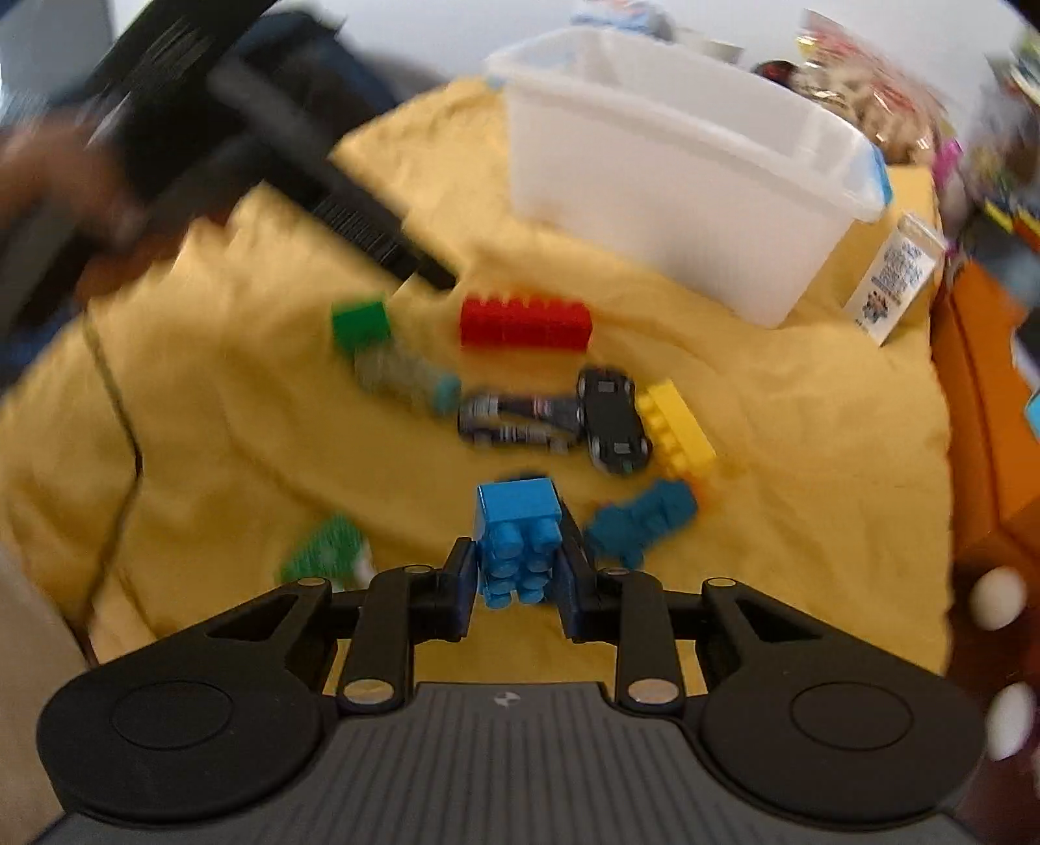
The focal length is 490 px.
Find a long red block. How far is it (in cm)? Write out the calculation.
Location: (524, 322)
Edges: (459, 321), (593, 325)
Size in pixels = √((593 - 459)² + (325 - 321)²) = 134 px
Real size ≈ 7.5 cm
Depth = focal length · real size / size in pixels = 490 · 7.5 / 134 = 27.4 cm
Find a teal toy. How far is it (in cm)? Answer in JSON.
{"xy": [640, 520], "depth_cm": 21.7}
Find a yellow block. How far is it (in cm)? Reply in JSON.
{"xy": [675, 426], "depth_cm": 23.9}
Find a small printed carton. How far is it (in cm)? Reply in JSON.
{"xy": [894, 285], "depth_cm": 30.4}
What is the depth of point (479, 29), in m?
0.670
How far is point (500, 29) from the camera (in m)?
0.656
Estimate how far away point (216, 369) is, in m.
0.248
